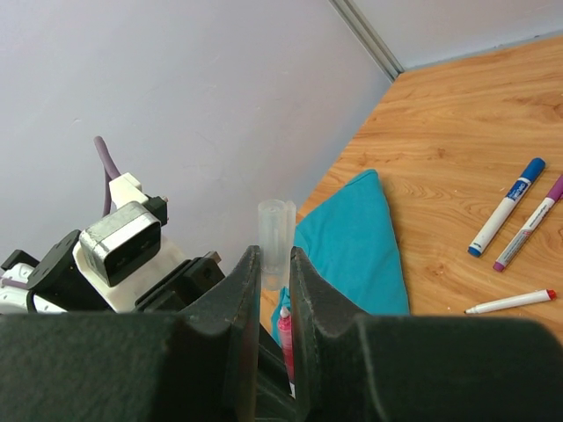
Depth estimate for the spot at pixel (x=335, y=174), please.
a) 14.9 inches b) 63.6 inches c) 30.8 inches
c
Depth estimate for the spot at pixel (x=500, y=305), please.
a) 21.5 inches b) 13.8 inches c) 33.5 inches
b
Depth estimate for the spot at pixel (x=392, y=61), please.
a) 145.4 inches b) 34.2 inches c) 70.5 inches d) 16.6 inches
b
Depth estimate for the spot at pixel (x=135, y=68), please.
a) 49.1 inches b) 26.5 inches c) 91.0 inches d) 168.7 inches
b
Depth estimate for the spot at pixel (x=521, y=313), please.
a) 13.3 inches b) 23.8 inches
a
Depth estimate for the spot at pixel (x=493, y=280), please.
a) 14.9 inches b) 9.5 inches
a
